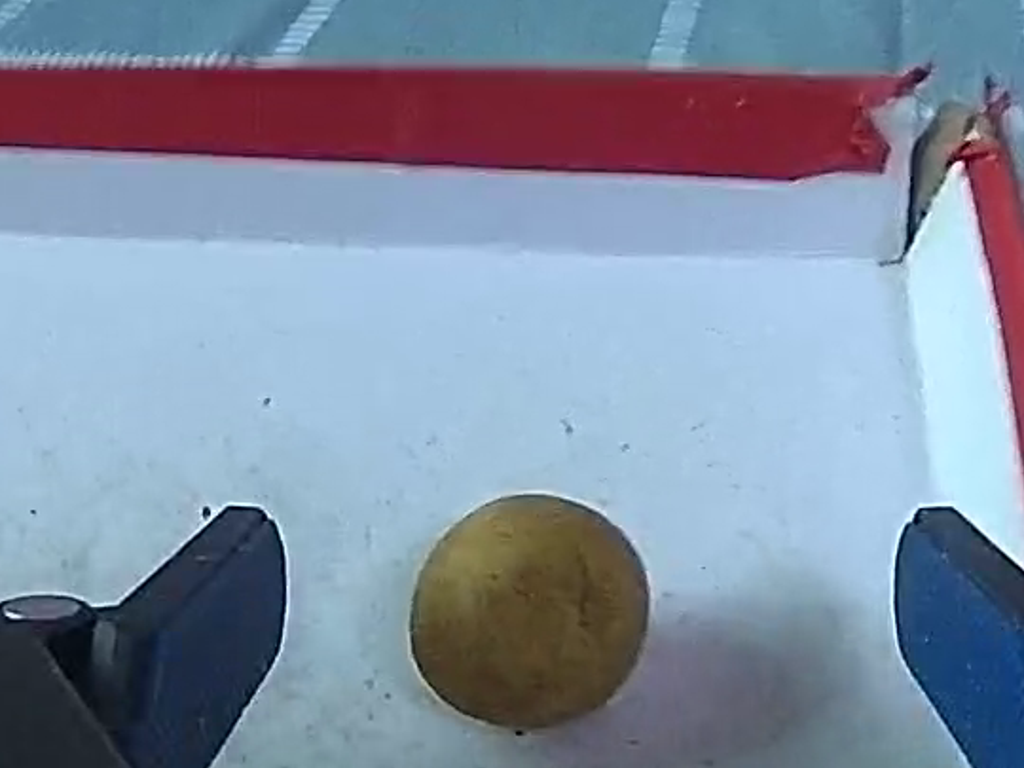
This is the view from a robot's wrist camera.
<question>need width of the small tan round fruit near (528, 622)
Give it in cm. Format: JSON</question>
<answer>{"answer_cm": 2.8}</answer>
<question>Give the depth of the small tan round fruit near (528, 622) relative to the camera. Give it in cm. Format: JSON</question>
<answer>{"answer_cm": 16.2}</answer>
